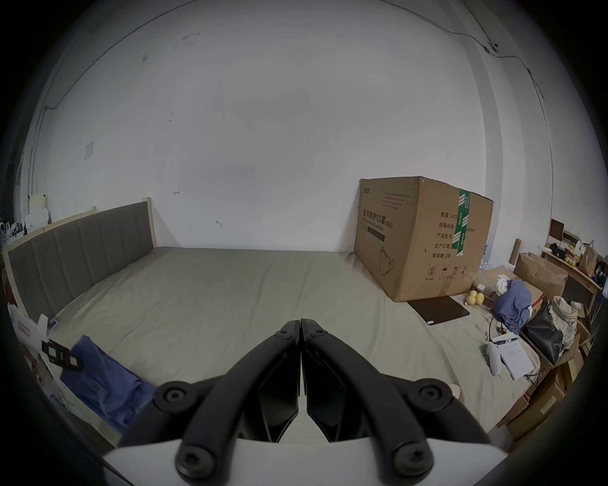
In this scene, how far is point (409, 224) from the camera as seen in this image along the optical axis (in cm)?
59.1

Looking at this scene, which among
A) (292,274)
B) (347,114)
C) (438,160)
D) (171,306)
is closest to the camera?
(171,306)

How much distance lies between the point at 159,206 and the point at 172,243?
11.89 inches

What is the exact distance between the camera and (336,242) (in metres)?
1.208

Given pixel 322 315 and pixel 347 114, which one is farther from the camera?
pixel 347 114

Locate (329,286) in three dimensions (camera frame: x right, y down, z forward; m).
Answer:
(0.111, 0.185, 0.763)

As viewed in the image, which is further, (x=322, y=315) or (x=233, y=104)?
(x=233, y=104)

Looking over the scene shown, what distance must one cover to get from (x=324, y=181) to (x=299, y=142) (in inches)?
11.43

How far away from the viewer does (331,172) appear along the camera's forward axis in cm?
106.4

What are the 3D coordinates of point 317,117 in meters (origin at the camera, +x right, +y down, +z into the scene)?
(0.085, -0.784, 0.947)

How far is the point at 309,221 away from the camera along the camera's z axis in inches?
45.43

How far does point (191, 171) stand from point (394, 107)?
146.6 centimetres

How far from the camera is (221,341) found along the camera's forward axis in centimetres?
42.2

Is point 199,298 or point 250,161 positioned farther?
point 250,161

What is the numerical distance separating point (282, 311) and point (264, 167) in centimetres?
84.8

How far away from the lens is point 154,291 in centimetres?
57.6

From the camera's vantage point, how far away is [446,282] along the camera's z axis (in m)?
0.642

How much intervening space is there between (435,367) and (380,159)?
45.71 inches

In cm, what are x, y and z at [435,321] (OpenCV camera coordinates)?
(48.7, 29.1, 51.0)

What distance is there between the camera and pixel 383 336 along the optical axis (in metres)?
0.475

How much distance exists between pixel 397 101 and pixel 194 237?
68.96 inches

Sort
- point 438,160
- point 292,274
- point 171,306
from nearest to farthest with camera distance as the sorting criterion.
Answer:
point 171,306
point 292,274
point 438,160

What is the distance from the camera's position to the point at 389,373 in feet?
1.125
